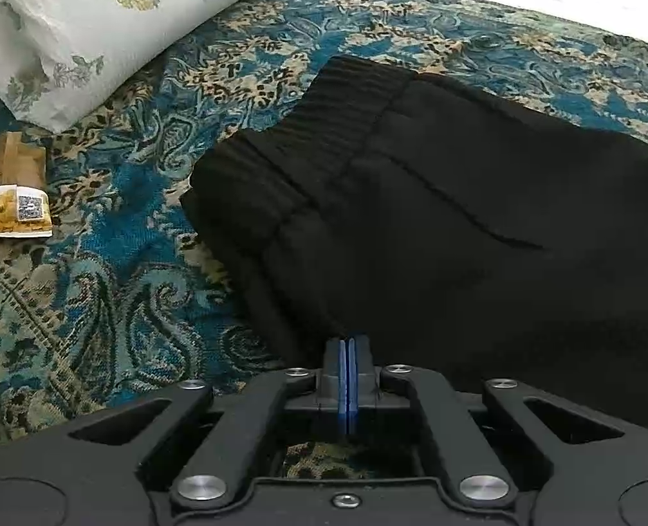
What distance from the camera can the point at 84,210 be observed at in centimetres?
23.9

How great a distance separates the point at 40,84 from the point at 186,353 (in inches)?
9.65

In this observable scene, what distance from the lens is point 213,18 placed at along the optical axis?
44.1 cm

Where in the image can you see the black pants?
(509, 238)

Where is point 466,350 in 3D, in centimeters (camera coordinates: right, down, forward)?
(4.9, 3.1, 15.9)

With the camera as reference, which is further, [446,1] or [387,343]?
[446,1]

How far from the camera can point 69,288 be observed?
0.175m

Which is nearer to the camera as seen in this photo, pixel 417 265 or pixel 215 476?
pixel 215 476

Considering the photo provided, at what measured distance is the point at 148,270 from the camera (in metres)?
0.208

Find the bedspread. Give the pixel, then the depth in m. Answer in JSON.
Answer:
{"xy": [103, 212], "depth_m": 0.205}

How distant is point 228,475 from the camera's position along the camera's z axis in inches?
2.53

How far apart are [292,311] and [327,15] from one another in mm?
387

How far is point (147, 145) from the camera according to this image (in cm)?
25.1

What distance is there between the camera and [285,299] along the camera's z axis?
17.5 cm

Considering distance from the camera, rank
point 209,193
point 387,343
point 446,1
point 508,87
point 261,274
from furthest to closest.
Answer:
point 446,1, point 508,87, point 209,193, point 261,274, point 387,343

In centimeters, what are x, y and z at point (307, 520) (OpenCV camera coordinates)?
(-0.2, 3.4, 5.6)

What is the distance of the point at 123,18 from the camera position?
11.82 inches

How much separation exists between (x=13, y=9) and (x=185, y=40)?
0.569 feet

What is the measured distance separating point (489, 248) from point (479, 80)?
221 millimetres
